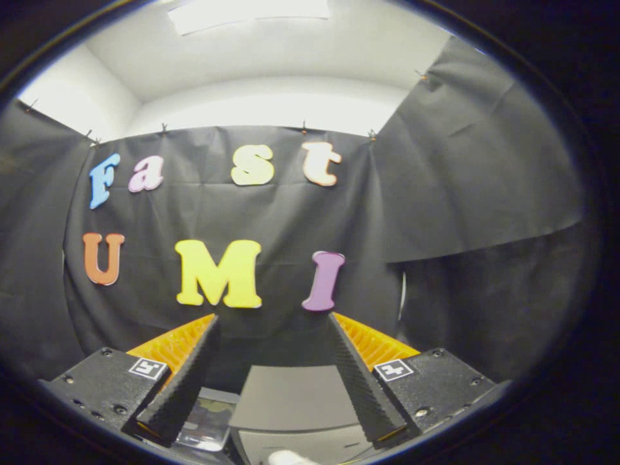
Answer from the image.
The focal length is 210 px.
| distance from camera to the point at 451,191 | 51.6 centimetres |
| range the point at 172,304 to the point at 445,265 | 107.5 centimetres |
| range to the point at 230,163 | 84.9 centimetres |
| Distance (the point at 230,163, the point at 128,131) | 151.4 centimetres |
| the point at 172,304 depth (from camera) | 68.5 centimetres |
